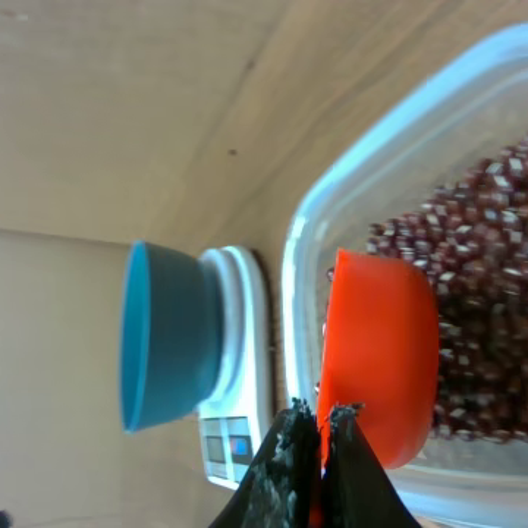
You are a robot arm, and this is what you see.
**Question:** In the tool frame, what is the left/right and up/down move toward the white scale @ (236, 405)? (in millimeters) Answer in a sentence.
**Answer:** To line the gripper up with the white scale @ (236, 405) in its own frame, it should move 80 millimetres left and 207 millimetres down.

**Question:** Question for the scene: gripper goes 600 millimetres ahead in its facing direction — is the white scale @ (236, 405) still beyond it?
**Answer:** nope

